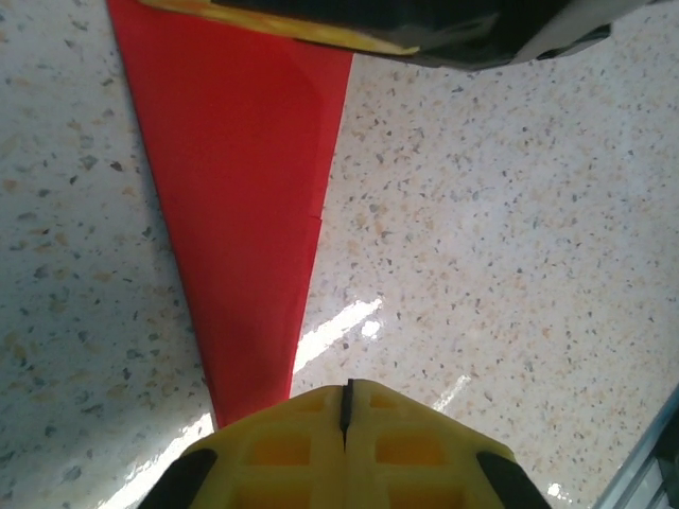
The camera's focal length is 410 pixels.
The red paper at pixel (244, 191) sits 0.110 m from the camera.
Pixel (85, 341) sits 0.096 m from the camera.
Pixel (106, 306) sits 0.098 m from the camera.
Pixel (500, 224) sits 0.161 m from the camera.
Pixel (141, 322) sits 0.102 m from the camera.
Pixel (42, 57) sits 0.088 m from the camera.
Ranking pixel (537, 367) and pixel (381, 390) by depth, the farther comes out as pixel (537, 367).
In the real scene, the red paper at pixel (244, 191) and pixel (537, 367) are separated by 0.148 m, point to point.
